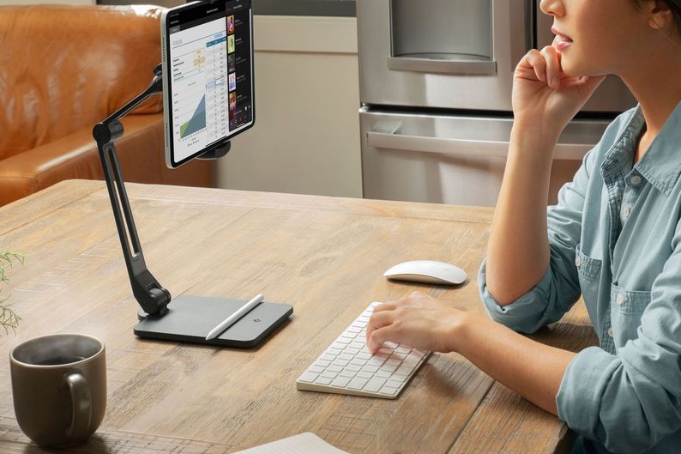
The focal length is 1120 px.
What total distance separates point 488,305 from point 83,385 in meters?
0.55

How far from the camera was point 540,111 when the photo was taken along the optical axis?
57.5 inches

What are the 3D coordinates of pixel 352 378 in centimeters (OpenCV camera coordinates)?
(1, 17, 129)

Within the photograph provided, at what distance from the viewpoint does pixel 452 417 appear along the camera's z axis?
1.20 m

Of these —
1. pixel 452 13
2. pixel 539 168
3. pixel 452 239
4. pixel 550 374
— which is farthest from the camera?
pixel 452 13

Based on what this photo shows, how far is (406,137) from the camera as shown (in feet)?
10.3

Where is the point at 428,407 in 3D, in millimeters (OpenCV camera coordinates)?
(96, 196, 1228)

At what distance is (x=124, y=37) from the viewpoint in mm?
3544

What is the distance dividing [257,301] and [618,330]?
49cm

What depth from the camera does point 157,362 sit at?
54.0 inches

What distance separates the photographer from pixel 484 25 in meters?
3.01

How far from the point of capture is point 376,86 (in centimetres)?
318

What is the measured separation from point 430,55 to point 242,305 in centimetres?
176

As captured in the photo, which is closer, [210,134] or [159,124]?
[210,134]

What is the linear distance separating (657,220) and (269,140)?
2926 millimetres

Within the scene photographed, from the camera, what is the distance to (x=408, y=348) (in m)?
1.37

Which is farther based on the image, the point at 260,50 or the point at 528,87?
the point at 260,50

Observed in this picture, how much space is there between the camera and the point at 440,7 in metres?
3.05

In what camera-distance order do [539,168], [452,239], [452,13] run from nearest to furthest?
[539,168] < [452,239] < [452,13]

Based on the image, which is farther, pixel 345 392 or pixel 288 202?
pixel 288 202

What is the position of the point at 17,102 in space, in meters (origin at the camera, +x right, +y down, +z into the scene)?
(-1.03, -0.40, 3.60)

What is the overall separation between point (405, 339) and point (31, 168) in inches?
73.0

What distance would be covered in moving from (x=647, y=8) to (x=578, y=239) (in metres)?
0.37
